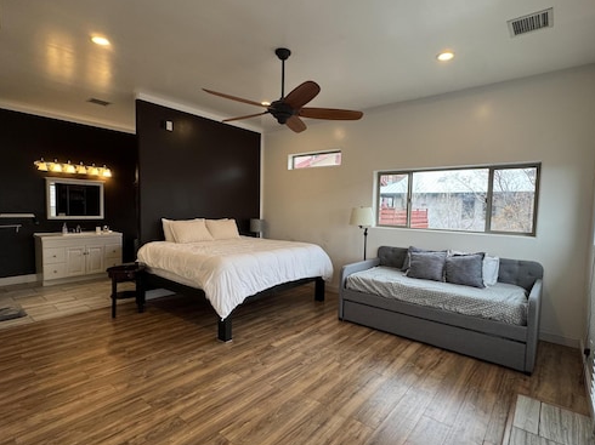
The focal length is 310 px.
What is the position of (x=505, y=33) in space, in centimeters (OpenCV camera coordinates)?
(181, -164, 263)

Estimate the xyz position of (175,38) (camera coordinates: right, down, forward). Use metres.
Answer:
(-1.14, -1.73, 2.98)

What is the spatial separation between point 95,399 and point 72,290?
3580 mm

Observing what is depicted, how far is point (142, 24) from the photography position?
110 inches

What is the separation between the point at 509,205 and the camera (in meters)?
3.67

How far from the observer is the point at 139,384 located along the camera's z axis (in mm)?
2439

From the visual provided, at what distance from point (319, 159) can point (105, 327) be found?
13.1 feet

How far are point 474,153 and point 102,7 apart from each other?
13.4ft

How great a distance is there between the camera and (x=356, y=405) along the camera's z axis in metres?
2.19

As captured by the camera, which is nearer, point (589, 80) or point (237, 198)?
point (589, 80)

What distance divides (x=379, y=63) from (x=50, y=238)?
5.76 meters

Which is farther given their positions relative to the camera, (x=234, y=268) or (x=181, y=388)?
(x=234, y=268)

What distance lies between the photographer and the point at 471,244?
3.80 meters

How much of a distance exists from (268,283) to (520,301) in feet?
8.62

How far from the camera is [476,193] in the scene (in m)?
3.91

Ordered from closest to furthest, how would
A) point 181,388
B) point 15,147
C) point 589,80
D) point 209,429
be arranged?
point 209,429 → point 181,388 → point 589,80 → point 15,147

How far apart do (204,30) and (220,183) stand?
3033mm

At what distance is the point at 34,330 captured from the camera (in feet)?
11.4

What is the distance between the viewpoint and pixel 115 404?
7.22ft

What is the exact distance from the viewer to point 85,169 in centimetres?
598

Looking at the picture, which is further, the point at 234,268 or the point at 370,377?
the point at 234,268

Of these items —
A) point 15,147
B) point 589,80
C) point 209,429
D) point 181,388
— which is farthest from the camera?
point 15,147

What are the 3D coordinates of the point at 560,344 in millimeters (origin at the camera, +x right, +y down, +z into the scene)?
(2859, 1337, 3200)
